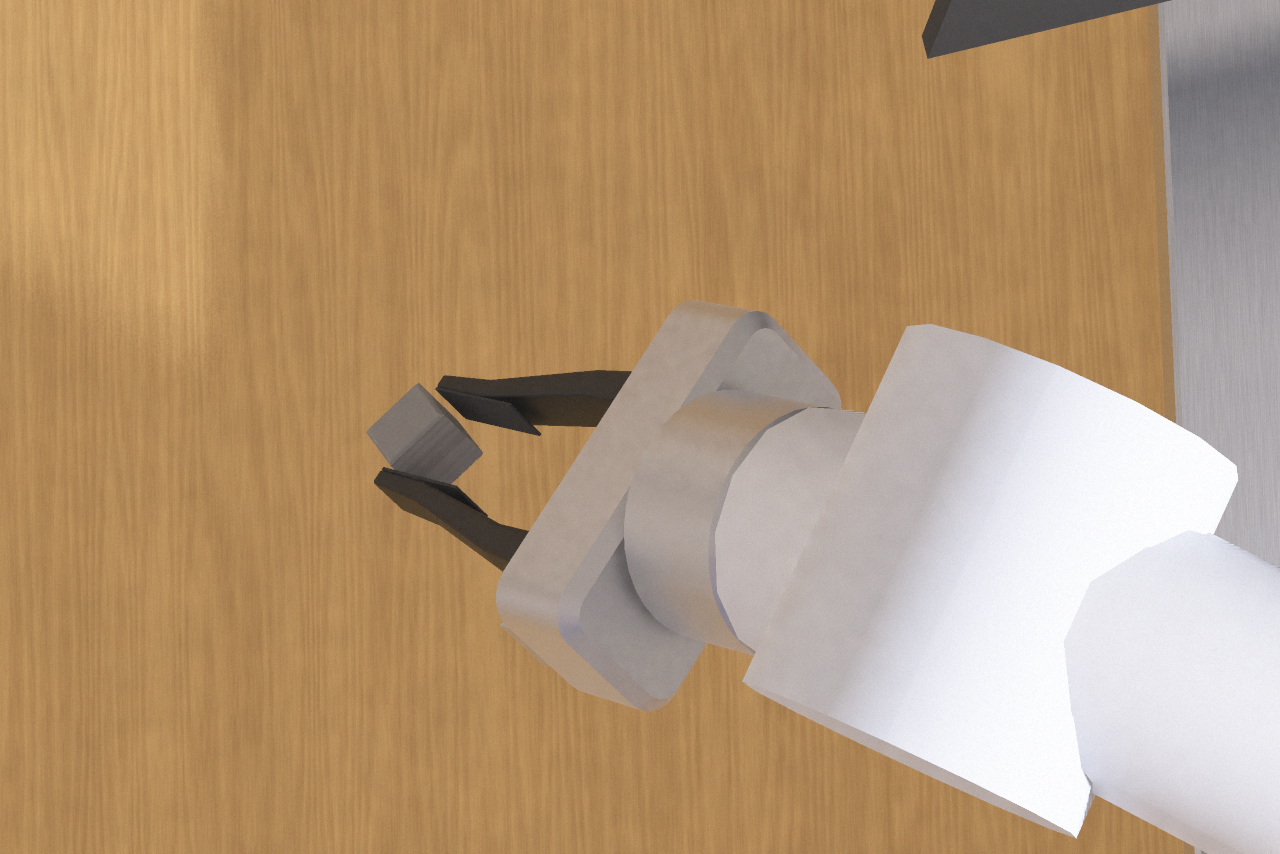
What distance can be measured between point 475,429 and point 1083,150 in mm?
375

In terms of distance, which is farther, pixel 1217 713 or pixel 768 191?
pixel 768 191

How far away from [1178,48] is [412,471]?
33.3 cm

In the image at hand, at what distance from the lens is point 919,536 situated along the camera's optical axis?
34.78 inches

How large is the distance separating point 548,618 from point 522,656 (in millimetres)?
916

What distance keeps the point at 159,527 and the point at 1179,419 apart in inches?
32.39

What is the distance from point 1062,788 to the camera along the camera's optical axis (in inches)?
34.95

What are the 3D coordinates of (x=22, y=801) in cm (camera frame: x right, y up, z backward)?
(-34.0, -20.6, -188.8)

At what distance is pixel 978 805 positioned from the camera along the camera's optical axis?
1888 mm

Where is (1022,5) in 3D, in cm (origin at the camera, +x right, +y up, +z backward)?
(12.2, 13.5, -109.7)

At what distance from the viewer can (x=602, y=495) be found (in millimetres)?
997

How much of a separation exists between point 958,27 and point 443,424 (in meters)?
0.210

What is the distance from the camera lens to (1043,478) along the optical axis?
0.878m

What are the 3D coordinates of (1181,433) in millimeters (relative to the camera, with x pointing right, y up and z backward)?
(140, -2, -887)

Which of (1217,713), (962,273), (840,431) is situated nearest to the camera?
(1217,713)

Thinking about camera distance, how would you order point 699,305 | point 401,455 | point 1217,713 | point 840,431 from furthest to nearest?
point 401,455
point 699,305
point 840,431
point 1217,713

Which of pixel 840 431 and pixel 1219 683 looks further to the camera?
pixel 840 431

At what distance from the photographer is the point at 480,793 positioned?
1.889 metres

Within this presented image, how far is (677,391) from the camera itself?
39.57 inches

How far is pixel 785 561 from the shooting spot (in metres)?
0.931

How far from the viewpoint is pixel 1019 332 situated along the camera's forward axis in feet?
6.280

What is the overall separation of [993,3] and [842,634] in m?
0.278

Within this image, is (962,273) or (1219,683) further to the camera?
(962,273)
